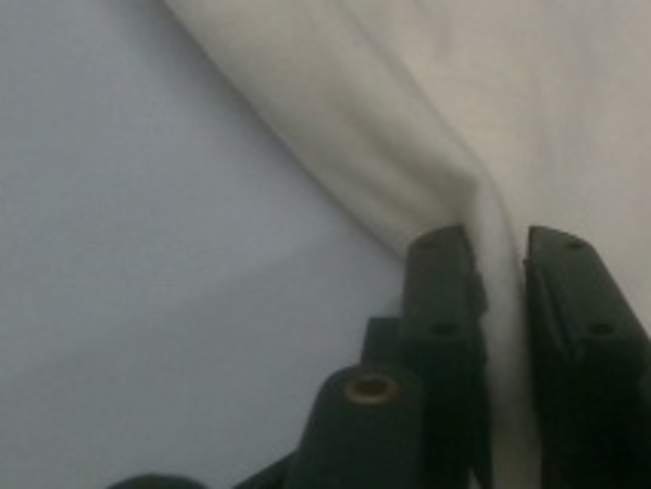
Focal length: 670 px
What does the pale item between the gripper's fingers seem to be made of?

It seems to be made of soft woven or knitted fabric.

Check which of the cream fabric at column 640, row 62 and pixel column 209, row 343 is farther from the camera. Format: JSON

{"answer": "cream fabric at column 640, row 62"}

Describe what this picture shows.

A dark gripper reaches in from the bottom of the picture, with a fold of pale cream material between its two fingers. More of the material spreads across the upper right. The left side is a plain, pale bluish-grey surface with a soft shadow on it.

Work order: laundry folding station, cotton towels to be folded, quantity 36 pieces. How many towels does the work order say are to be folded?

The work order calls for 36 pieces.

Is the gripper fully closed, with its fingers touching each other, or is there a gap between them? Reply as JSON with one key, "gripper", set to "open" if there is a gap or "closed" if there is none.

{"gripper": "open"}

